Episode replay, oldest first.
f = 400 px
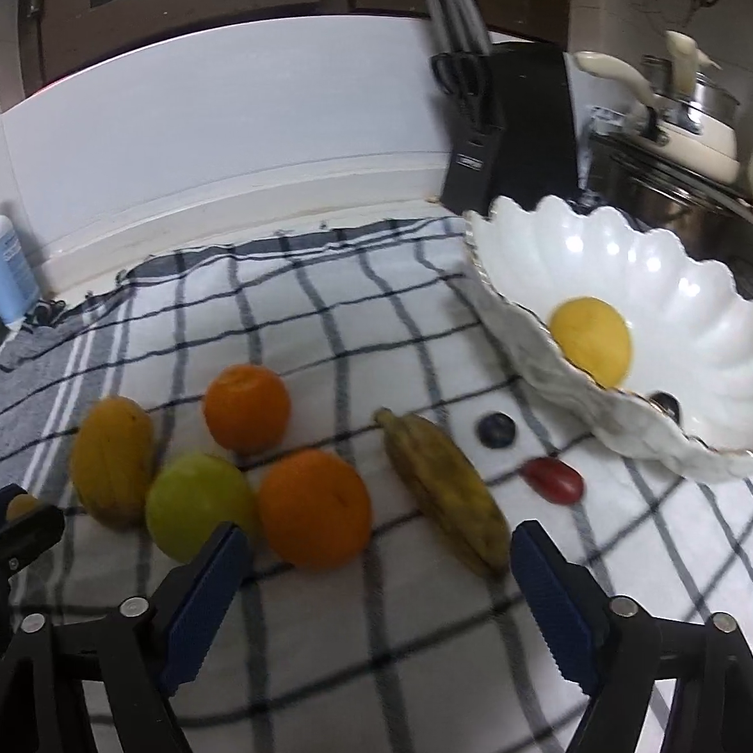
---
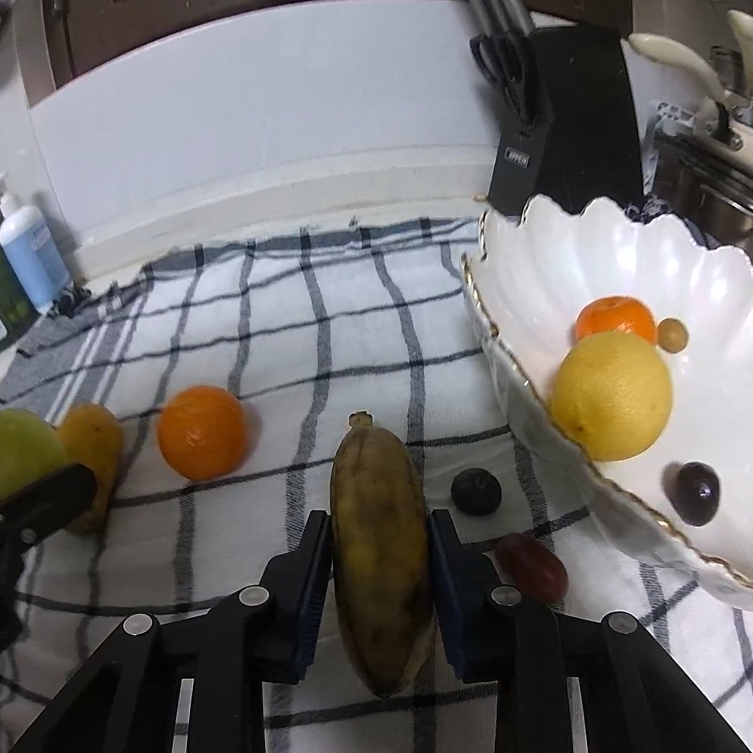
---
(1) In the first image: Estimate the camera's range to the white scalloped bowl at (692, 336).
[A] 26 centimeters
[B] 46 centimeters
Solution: A
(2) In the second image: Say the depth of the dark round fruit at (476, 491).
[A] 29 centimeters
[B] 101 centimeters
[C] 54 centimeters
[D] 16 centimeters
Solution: D
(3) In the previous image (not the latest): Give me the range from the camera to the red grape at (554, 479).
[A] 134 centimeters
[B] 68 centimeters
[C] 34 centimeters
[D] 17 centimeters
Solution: D
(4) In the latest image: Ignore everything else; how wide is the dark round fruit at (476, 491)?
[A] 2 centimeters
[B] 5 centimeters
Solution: A
